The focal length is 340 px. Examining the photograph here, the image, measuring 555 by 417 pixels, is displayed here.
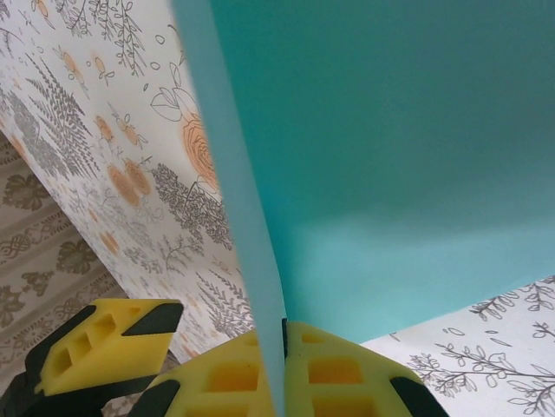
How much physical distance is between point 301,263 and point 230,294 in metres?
0.131

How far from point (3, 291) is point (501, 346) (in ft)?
2.248

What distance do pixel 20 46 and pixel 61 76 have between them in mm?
56

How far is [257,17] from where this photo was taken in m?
0.099

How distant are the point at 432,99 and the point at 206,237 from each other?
16.9 centimetres

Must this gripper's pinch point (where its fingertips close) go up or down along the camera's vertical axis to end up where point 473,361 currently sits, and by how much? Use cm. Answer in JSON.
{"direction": "down", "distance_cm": 2.1}

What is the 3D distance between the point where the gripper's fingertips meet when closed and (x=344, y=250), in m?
0.045

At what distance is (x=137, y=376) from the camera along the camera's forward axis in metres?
0.174

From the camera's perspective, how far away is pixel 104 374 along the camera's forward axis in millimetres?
156

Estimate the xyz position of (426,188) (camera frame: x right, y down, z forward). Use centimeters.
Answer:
(4.2, -0.6, 9.7)

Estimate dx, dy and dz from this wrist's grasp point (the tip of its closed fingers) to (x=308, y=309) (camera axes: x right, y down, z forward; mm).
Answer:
(11, 9, 57)

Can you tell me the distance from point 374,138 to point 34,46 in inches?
10.20

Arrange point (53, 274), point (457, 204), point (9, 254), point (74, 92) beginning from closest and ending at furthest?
point (457, 204)
point (74, 92)
point (9, 254)
point (53, 274)

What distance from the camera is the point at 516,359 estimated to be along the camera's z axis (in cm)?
11.1

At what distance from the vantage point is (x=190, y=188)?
198 mm

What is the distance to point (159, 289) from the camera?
404 millimetres

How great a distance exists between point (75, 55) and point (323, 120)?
178 mm

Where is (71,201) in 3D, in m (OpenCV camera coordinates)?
(-0.283, -0.010, 0.456)

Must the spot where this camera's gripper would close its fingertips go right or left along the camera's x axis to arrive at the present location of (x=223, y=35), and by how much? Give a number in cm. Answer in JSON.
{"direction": "left", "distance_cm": 1.9}

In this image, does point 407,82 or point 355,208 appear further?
point 355,208

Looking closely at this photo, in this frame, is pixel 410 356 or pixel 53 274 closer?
pixel 410 356

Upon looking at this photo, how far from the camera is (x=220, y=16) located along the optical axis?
106 millimetres

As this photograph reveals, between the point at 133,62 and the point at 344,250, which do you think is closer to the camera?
the point at 344,250

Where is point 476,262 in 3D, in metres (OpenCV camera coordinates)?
(0.059, 0.016, 0.100)

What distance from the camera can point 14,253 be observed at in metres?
0.558

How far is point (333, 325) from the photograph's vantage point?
0.491ft

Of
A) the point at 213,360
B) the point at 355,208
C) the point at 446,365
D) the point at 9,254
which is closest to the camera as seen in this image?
the point at 213,360
